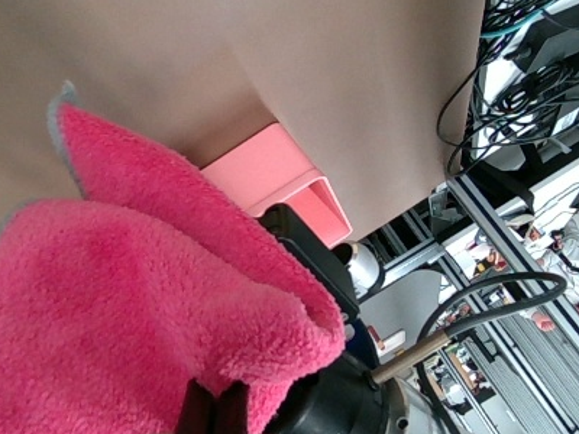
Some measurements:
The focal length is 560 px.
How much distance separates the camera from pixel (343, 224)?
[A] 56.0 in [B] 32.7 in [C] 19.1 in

B

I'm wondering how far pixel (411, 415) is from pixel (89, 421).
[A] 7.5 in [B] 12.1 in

A

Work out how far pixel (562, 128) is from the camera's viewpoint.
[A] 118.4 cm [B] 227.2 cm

A

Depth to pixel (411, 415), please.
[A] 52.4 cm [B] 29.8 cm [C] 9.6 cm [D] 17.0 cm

B

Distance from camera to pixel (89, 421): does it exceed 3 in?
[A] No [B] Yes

B

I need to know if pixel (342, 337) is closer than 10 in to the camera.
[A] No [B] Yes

B

